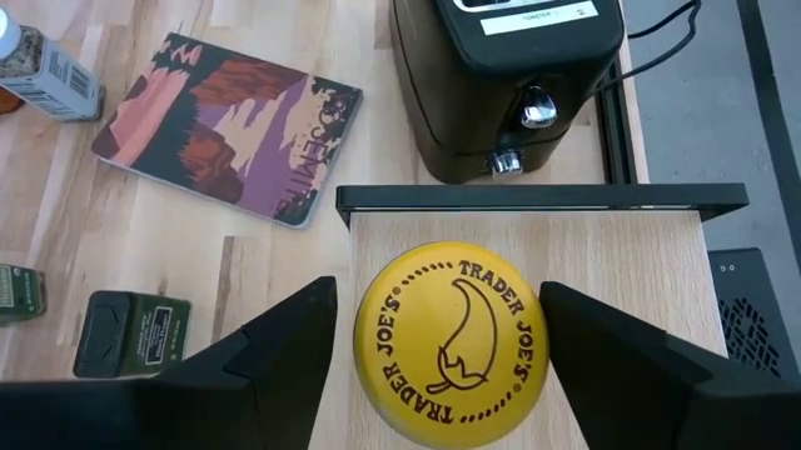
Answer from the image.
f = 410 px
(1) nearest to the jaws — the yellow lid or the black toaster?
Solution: yellow lid
